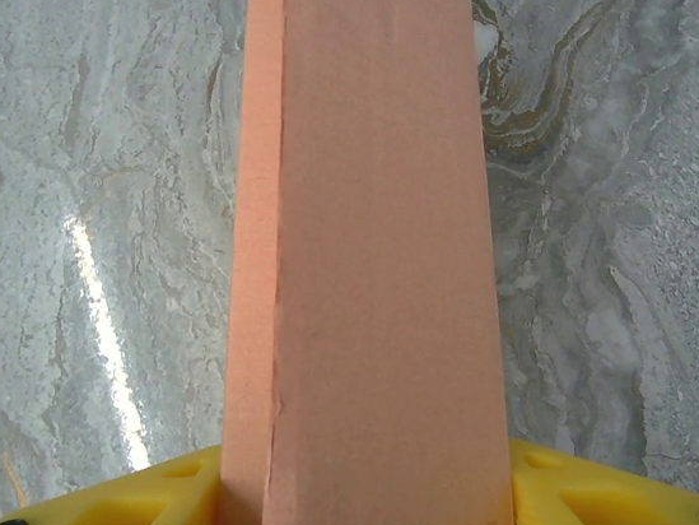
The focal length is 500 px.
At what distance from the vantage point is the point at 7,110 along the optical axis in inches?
8.29

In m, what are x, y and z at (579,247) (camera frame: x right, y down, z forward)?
(0.089, -0.006, 0.190)

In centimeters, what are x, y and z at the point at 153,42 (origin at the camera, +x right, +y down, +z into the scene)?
(-8.4, -9.4, 21.6)

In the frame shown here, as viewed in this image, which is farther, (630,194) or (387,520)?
(630,194)

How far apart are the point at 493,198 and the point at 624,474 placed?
13.6 cm

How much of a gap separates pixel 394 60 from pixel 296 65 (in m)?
0.02

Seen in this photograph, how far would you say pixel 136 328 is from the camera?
188 millimetres

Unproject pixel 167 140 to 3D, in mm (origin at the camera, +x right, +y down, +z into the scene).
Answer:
(-74, -50, 205)

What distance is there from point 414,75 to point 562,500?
7.0 centimetres

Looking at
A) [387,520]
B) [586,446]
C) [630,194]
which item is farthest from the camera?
[630,194]

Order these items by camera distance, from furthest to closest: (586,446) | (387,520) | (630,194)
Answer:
1. (630,194)
2. (586,446)
3. (387,520)

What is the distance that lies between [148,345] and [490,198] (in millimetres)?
143

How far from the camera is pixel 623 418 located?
175 millimetres

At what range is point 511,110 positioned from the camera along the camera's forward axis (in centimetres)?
20.4

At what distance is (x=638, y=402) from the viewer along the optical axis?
0.18 meters

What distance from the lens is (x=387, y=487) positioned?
0.207ft

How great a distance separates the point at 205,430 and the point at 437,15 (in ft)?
0.50

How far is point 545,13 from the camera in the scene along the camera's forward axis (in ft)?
0.70

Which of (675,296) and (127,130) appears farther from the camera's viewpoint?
(127,130)

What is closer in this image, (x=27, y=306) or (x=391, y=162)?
(x=391, y=162)

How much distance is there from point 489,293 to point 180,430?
14.1cm

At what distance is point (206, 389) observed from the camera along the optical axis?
18.2 centimetres

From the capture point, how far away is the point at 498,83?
20.6 centimetres
